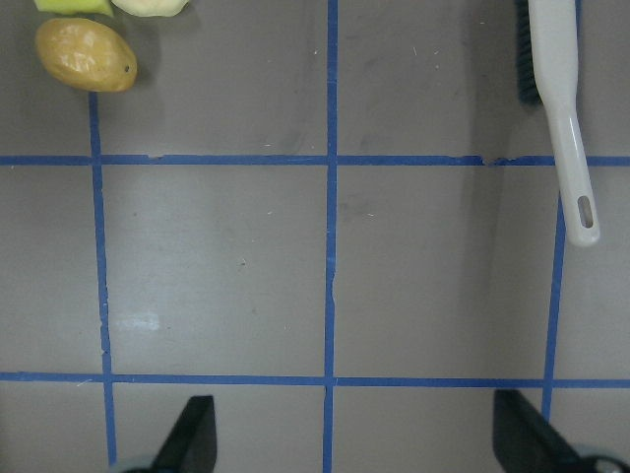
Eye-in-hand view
### Work out how far the brush handle @ 571,148 is from the camera's viewpoint. (in cm) Tell me briefly.
Approximately 39.4 centimeters.

### Work out how far the potato @ 86,54 is from the camera's viewpoint. (in cm) Tell me briefly.
Approximately 40.4 centimeters.

### Work out how far the spot at 168,129 is from the camera's viewpoint. (in cm) Tell me briefly.
Approximately 46.7 centimeters.

